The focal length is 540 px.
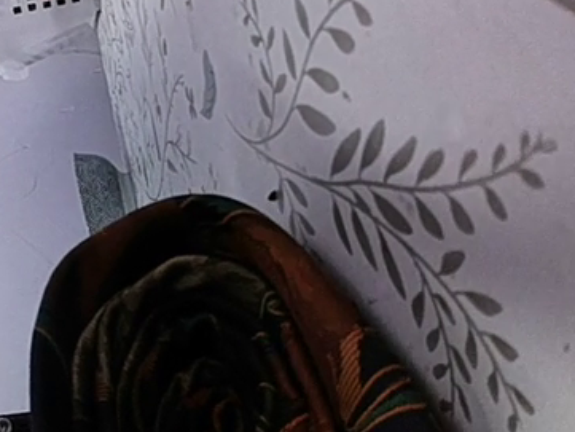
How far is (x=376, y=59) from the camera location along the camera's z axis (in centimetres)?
6.5

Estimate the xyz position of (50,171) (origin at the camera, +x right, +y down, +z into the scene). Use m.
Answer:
(-0.321, -0.064, 0.689)

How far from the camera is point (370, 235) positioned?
0.08m

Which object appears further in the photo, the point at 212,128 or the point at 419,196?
the point at 212,128

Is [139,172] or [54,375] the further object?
[139,172]

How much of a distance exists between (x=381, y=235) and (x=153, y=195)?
328 mm

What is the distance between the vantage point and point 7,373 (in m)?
0.73

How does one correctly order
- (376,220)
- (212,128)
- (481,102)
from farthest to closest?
(212,128) > (376,220) > (481,102)

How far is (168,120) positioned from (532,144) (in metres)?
0.21

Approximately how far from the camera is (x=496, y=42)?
0.04 m

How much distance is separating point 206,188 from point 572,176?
0.15 metres

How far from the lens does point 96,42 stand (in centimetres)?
67.2

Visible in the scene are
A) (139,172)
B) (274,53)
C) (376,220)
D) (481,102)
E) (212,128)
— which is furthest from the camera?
(139,172)

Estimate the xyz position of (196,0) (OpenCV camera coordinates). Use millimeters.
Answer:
(-23, -58, 138)

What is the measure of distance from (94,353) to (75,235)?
68.9 centimetres

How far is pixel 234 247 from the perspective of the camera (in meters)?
0.10

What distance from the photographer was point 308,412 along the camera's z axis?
82 mm

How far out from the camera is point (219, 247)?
0.11 m

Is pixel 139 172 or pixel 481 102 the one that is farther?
pixel 139 172

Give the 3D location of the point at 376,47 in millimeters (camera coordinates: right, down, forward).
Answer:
(11, -21, 64)

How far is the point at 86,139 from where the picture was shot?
2.286ft

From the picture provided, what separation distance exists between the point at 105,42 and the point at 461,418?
20.64 inches

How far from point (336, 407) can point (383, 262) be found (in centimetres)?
2.3
